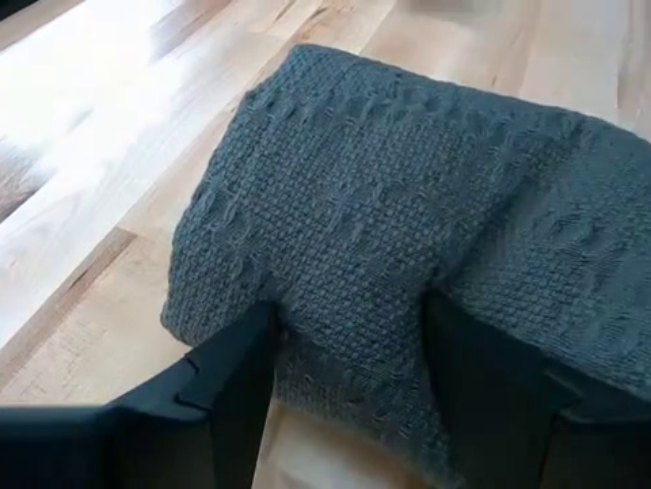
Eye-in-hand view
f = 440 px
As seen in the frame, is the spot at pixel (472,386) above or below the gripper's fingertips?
below

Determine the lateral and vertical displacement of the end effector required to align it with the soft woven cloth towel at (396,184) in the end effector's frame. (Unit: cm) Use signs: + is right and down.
1.2, -3.1

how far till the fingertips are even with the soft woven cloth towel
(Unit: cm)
2.0

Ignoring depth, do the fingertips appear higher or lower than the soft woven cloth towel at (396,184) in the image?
lower

